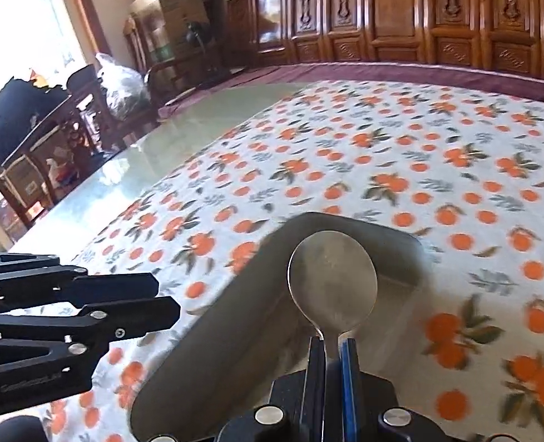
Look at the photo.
1. need distance the point at (x=502, y=78) to the point at (x=431, y=431)
Answer in centimeters. Format: JSON
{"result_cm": 117.4}
2. Tell me how far it is between the point at (x=334, y=143) and the point at (x=124, y=32). Answer in centimeters. Format: JSON
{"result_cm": 203.6}
3. Am I right that the point at (x=137, y=22) is closer to the camera than the point at (x=104, y=171), or not? Format: JSON
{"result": false}
4. The point at (x=124, y=32) is how far from the camera (centimeters)? Format: JSON
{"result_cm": 181.5}
5. how much behind the point at (x=431, y=431) is the point at (x=334, y=143)
Answer in centimeters. Format: JSON
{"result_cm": 41.9}
6. Does the point at (x=227, y=439) appear closer to the camera than the point at (x=502, y=78) in this picture? Format: JSON
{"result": true}
